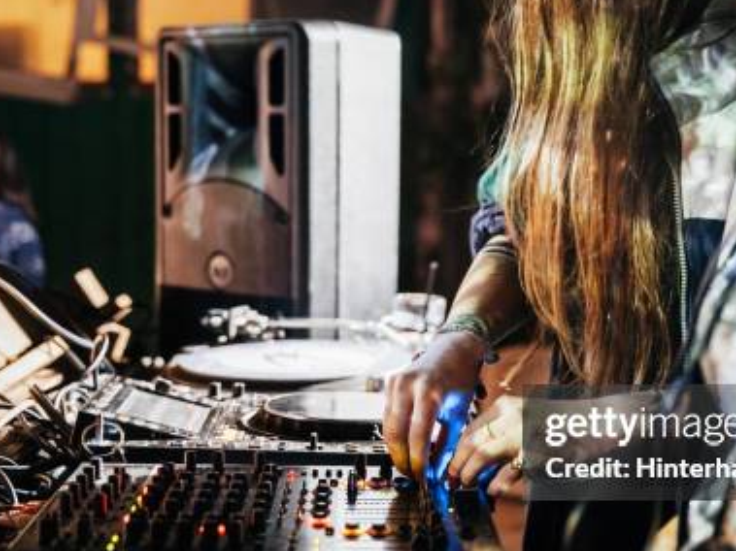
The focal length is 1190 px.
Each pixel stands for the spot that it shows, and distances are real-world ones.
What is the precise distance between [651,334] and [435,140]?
14.6ft

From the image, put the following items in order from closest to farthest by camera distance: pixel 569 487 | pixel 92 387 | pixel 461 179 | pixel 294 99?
pixel 569 487, pixel 92 387, pixel 294 99, pixel 461 179

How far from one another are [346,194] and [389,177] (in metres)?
0.15

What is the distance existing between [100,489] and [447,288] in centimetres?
478

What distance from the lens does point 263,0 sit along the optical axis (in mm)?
6045

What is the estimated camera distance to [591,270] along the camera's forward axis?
1409mm

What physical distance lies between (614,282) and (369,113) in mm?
1239

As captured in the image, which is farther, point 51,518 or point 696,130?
point 696,130

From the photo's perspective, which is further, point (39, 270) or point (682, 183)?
point (39, 270)

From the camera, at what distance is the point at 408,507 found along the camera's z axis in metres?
1.15

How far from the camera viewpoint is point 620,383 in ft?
4.74

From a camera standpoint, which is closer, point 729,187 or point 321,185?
point 729,187

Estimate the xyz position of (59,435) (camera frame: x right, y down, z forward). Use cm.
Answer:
(-38, 20, 148)

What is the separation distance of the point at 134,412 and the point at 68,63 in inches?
190

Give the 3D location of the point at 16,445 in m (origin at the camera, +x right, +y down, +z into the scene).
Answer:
(-0.43, 0.21, 1.48)

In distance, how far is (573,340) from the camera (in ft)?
4.84

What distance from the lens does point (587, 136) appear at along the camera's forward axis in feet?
4.65

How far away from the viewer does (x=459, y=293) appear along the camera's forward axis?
150cm

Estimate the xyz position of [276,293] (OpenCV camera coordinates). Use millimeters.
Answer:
(-189, 38, 2478)

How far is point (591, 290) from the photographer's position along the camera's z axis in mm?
1416

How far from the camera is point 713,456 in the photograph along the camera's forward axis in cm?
113

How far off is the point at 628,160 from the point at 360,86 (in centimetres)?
121

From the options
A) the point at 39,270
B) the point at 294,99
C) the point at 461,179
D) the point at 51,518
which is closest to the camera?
the point at 51,518
